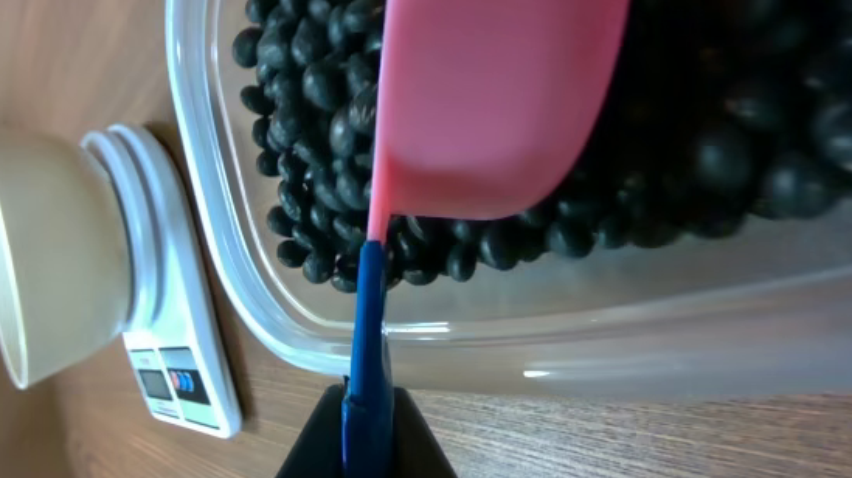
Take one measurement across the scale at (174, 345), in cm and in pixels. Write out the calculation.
Real size ≈ 21.1 cm
Opposite edges: (119, 124), (194, 428)
Apparent size = √((194 - 119)² + (428 - 124)²) = 313 px
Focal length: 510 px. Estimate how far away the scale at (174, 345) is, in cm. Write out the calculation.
Depth = focal length × real size / apparent size = 510 × 21.1 / 313 = 34.4 cm
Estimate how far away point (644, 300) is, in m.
0.127
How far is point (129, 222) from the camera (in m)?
0.302
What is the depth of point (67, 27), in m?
0.473
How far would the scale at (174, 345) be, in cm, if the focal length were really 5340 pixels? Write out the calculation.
Depth = focal length × real size / apparent size = 5340 × 21.1 / 313 = 360.0 cm
